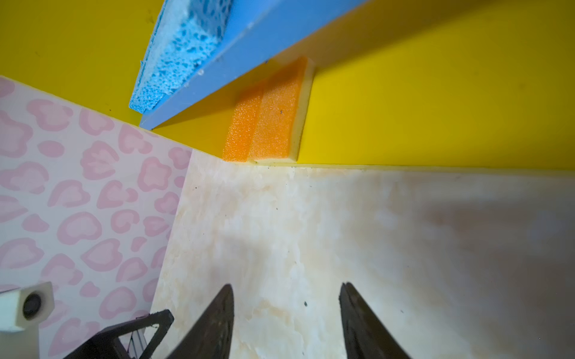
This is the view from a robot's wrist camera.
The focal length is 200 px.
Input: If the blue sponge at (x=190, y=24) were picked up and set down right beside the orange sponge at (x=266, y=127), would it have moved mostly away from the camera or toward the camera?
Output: away from the camera
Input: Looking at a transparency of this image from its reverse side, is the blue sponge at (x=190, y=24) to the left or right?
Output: right
